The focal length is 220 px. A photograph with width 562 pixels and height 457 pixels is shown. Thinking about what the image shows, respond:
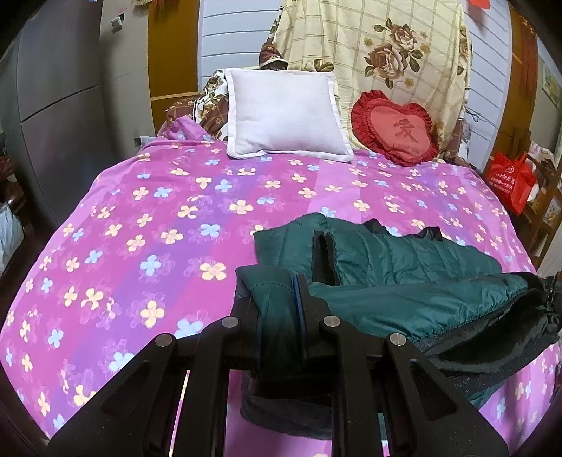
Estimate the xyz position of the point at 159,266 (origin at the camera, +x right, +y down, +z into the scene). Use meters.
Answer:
(-0.193, 0.060, 0.312)

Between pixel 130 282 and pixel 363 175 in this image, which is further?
pixel 363 175

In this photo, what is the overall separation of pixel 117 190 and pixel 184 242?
286mm

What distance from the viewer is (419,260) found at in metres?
0.256

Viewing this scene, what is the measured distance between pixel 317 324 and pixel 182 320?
24.0 centimetres

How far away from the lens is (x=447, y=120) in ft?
2.213

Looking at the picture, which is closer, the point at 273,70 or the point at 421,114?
the point at 273,70

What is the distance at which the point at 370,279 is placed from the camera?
0.234m

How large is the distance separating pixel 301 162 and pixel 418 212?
357mm

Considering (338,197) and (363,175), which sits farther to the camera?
(363,175)

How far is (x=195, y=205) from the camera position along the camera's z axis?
0.432 meters

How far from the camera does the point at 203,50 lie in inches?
31.06

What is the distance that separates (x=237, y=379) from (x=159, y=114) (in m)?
1.363

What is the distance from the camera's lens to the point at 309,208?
1.469 ft

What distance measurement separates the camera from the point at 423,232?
380 mm

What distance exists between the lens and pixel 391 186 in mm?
562

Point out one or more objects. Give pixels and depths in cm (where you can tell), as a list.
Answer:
- red heart-shaped cushion [393, 128]: 77.4 cm
- cream cloth [372, 46]
- padded jacket [403, 260]: 25.8 cm
- white pillow [284, 112]: 62.0 cm
- pink bedspread [158, 218]: 39.4 cm

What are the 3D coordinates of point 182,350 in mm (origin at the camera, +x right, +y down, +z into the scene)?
(-36, 45, 66)
